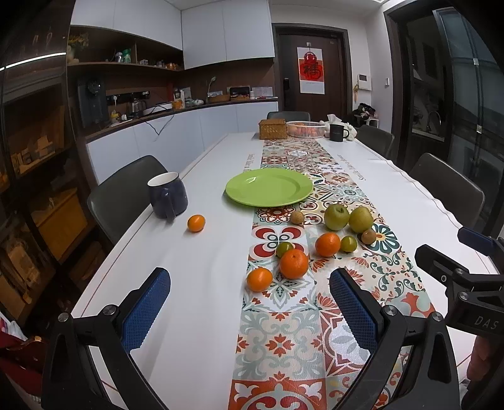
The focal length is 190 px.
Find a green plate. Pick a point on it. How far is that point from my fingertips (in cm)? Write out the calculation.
Where the fingertips would meet: at (249, 265), depth ~ 13.1 cm
Green plate: at (269, 187), depth ~ 50.3 cm
Ahead = object depth - fingertip depth = 50.3 - 13.1 = 37.2 cm
Right of the fingertips ~ 5.3 cm
Down from the fingertips ~ -10.6 cm
Straight-line distance = sqrt(ahead**2 + right**2 + down**2) = sqrt(37.2**2 + 5.3**2 + (-10.6)**2) = 39.0 cm
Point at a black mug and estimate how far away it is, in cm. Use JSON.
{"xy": [337, 132], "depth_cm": 94.3}
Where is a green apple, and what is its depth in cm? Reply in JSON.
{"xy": [336, 217], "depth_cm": 31.6}
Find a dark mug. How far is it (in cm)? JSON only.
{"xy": [167, 195], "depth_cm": 37.1}
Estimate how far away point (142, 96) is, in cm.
142.9
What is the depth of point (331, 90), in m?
2.001
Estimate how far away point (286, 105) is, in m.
2.211
